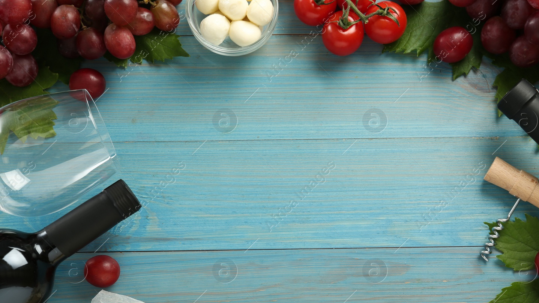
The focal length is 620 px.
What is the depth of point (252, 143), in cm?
47.2
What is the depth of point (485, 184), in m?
0.47
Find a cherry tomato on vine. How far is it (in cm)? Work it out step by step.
Pixel: (341, 35)
Opposite edges: (322, 34), (364, 36)
Apparent span = sqrt((364 - 322)^2 + (36 - 34)^2) = 42 px
True span: about 3.1 cm
Depth = focal length * true span / apparent span = 620 * 3.1 / 42 = 45.8 cm
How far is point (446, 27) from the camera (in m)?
0.48
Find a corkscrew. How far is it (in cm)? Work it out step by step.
Pixel: (521, 193)
Opposite edges: (479, 254), (533, 176)
Apparent span = sqrt((533 - 479)^2 + (254 - 176)^2) = 95 px
True span: about 7.0 cm
Depth = focal length * true span / apparent span = 620 * 7.0 / 95 = 45.7 cm
